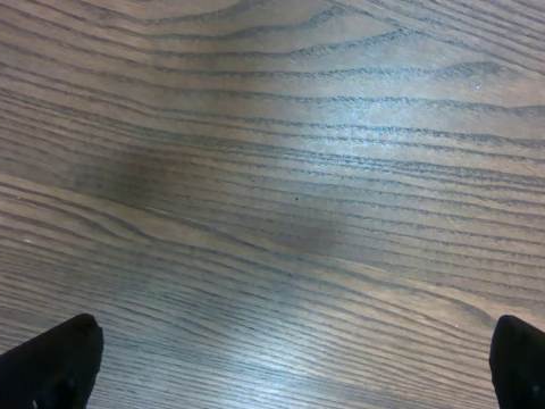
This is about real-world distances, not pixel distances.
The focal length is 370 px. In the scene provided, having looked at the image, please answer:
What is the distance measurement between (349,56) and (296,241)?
9.6 cm

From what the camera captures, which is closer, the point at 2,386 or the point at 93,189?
the point at 2,386

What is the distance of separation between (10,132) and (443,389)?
27.4 cm

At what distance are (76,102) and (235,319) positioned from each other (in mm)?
136

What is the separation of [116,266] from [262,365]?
0.098 m

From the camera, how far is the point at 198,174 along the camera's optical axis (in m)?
0.188

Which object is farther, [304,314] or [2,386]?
[304,314]

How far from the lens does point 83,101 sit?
181 millimetres

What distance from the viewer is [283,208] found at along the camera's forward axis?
0.192 m

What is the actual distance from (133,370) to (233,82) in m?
0.167

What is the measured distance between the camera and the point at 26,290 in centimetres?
20.0

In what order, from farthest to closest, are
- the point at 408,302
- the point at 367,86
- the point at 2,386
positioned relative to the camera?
1. the point at 408,302
2. the point at 367,86
3. the point at 2,386

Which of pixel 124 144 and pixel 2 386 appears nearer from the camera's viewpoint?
pixel 2 386

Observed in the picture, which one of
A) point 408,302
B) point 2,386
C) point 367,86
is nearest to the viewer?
point 2,386

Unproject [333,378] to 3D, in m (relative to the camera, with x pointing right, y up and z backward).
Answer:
(0.036, -0.102, -0.212)

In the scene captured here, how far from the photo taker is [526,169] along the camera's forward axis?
0.618 ft

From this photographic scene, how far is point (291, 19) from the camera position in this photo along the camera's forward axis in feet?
0.570

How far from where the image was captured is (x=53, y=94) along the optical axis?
7.10 inches

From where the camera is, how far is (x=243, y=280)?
200 mm

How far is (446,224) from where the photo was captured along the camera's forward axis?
0.637ft

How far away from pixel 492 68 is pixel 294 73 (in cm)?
10.0

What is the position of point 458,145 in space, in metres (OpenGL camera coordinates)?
(0.096, 0.030, -0.186)

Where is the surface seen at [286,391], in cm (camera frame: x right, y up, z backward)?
(0.9, -10.9, -21.4)
